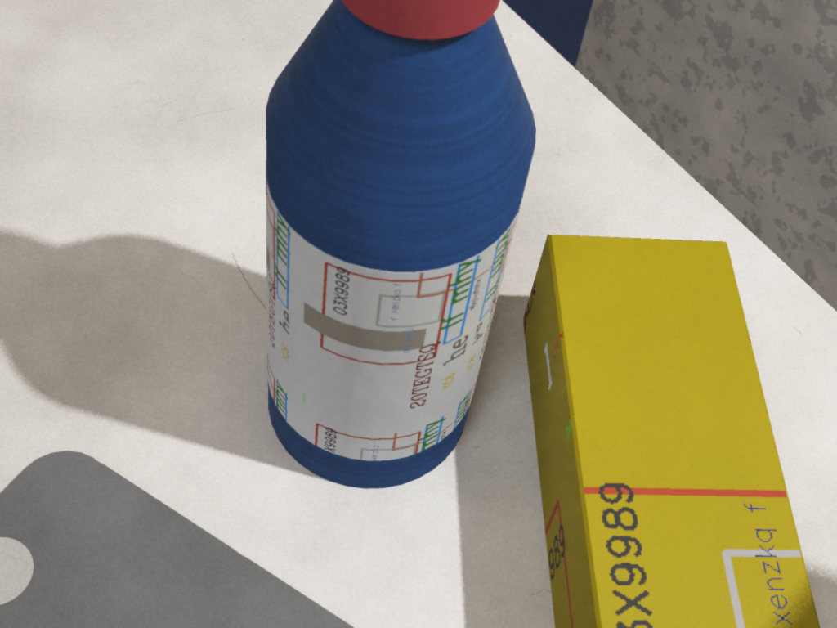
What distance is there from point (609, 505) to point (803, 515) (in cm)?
7.9

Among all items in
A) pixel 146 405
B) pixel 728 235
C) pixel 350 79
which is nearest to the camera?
pixel 350 79

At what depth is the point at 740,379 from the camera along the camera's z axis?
28.9 cm

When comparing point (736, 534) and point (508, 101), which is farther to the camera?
point (736, 534)

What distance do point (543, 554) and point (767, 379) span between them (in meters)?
0.090

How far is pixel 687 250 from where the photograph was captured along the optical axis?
1.023 feet

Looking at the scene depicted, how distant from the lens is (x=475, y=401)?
32.5 cm

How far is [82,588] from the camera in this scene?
28.2cm

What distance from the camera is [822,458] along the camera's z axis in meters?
0.326

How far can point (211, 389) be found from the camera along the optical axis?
0.319 meters

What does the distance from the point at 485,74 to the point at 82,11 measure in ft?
0.776

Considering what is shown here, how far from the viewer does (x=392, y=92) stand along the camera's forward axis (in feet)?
0.687

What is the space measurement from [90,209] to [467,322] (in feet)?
0.486

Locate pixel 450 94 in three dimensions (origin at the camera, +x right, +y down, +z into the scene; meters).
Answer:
(0.006, -0.039, 0.211)

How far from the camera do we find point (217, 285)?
0.340 metres

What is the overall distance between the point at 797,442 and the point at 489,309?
11.5cm

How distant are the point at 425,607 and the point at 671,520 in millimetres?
66

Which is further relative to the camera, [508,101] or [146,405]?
[146,405]

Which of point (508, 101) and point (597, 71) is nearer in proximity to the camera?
point (508, 101)

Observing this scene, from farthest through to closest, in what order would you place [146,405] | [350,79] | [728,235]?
[728,235]
[146,405]
[350,79]

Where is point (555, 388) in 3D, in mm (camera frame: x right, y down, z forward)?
(34, 19, 296)

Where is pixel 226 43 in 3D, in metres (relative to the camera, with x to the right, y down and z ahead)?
(-0.066, -0.092, 0.401)

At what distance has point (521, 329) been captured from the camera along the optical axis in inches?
13.46
